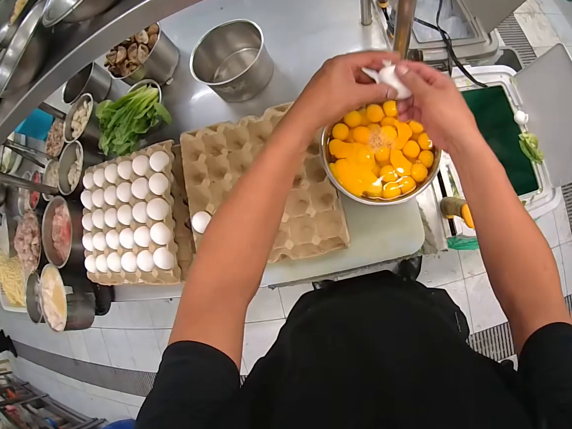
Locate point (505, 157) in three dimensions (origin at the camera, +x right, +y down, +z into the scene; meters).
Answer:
(0.880, -0.224, 0.977)

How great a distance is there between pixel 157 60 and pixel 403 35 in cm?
67.8

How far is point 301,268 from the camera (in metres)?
0.589

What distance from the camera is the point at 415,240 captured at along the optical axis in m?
0.537

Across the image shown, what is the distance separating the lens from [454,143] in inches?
11.84

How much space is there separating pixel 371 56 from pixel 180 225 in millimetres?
496

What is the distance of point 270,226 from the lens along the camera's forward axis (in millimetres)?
346

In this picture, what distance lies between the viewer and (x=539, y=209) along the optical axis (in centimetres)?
63.0

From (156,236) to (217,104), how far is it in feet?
1.233

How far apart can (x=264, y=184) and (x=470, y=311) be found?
1.433 m

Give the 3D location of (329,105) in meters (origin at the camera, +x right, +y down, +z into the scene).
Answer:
(0.048, -0.128, 0.336)

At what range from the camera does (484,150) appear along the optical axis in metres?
0.282

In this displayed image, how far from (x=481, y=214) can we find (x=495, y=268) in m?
0.073

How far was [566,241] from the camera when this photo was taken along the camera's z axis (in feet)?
3.655

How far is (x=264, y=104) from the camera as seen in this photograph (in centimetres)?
72.7

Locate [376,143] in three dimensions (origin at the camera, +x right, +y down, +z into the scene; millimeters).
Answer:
(146, -116, 470)

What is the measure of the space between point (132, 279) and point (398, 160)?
59.2cm

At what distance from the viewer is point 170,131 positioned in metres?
0.763
